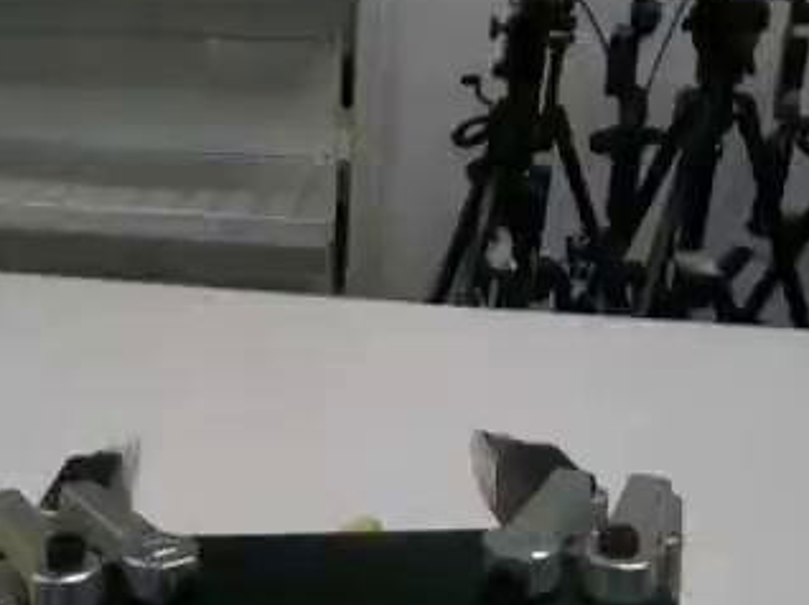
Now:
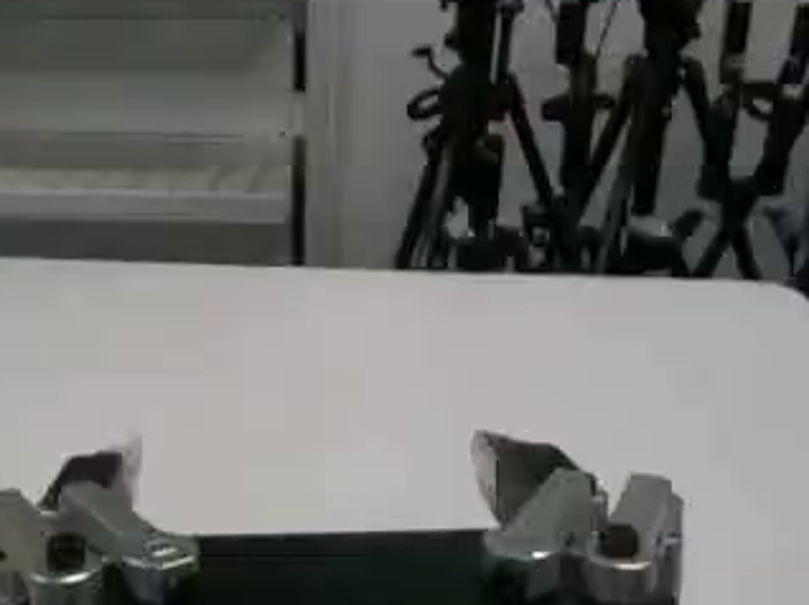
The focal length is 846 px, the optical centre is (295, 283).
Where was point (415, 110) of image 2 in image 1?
[461, 138]
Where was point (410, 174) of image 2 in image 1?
[453, 202]
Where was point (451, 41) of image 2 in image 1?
[500, 71]
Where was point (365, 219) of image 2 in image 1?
[406, 246]
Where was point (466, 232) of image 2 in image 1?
[508, 263]
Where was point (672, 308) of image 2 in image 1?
[718, 353]
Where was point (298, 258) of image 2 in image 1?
[339, 282]
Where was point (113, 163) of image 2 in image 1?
[158, 180]
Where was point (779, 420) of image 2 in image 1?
out of view
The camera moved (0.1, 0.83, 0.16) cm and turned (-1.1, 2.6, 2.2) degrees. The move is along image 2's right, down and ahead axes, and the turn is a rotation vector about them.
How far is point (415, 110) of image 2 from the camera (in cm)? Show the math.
Match in image 1: (461, 138)
Lens distortion: small
Without the rotation = (461, 138) rotated by (1.1, -2.6, -2.2) degrees = (416, 117)
Shift in y = 117 - 110 = 7 px, too small to triangulate
Estimated depth: about 136.2 cm
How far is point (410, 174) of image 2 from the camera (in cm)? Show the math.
Match in image 1: (453, 202)
Lens distortion: small
Without the rotation = (453, 202) rotated by (1.1, -2.6, -2.2) degrees = (410, 181)
Shift in y = 181 - 174 = 7 px, too small to triangulate
Estimated depth: about 159.1 cm
